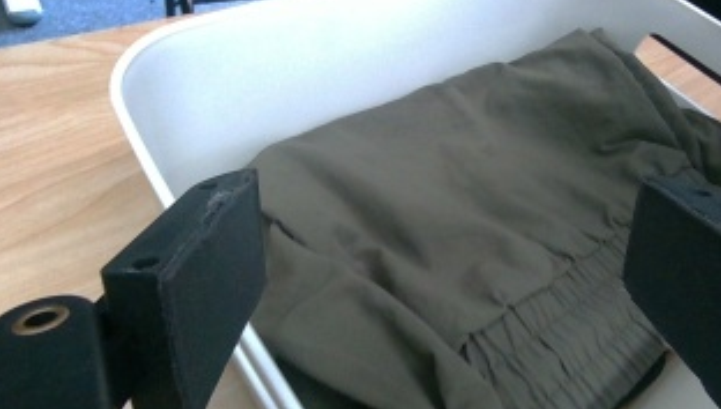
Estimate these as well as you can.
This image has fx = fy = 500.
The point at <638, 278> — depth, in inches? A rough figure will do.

4 inches

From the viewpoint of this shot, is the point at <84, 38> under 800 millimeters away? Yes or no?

yes

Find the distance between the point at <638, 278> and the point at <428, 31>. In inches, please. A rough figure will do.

8 inches

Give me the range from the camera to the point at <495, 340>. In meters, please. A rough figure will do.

0.17 meters

